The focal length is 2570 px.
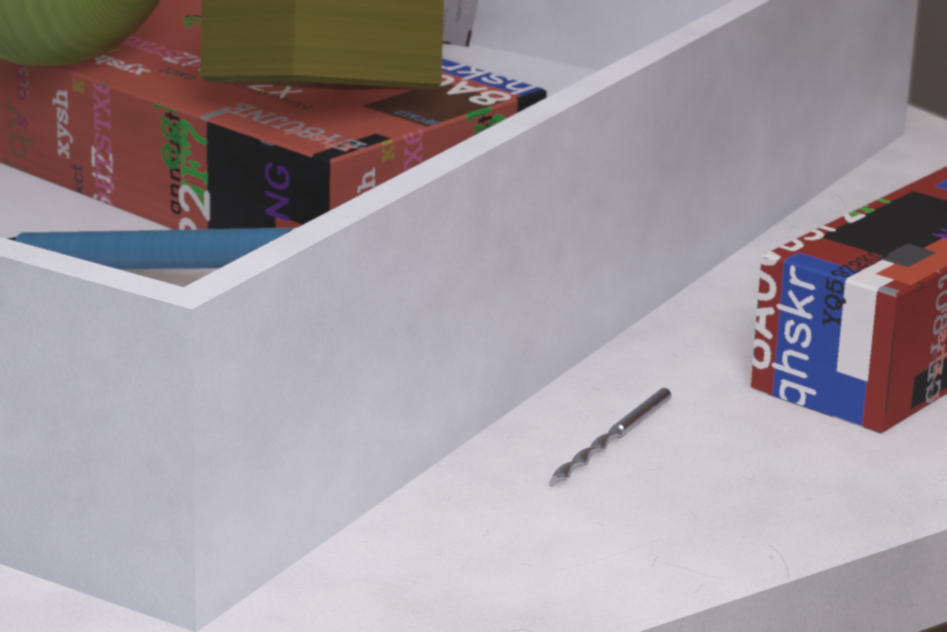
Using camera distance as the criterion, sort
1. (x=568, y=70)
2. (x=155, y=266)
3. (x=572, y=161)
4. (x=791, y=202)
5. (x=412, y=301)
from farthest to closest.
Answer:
1. (x=568, y=70)
2. (x=791, y=202)
3. (x=155, y=266)
4. (x=572, y=161)
5. (x=412, y=301)

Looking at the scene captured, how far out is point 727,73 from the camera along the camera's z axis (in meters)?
0.727

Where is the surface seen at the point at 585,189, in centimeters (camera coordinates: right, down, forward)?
(2.9, -3.3, 66.4)

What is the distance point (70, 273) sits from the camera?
21.08 inches

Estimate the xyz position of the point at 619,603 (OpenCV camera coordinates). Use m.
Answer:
(0.032, 0.063, 0.566)

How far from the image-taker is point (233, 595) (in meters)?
0.559

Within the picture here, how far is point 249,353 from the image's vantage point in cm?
54.2

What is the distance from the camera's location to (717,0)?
0.878 m

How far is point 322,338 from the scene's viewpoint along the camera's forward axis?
0.567 metres

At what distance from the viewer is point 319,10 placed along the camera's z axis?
0.699 meters

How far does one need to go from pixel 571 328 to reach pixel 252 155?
0.364 feet

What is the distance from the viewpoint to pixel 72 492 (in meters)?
0.555

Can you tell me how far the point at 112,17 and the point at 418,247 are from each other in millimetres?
191

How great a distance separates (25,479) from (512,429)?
138 mm

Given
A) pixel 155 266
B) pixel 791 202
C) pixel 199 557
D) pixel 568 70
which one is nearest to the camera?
pixel 199 557

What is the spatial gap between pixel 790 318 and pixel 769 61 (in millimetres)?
121

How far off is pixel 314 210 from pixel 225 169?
3.6 cm

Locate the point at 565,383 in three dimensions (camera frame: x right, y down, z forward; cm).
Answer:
(2.4, 1.8, 67.3)

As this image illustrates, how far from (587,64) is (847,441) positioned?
299 millimetres

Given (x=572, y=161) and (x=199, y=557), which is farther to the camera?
(x=572, y=161)

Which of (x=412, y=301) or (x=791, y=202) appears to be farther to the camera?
(x=791, y=202)

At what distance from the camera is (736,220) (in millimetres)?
757
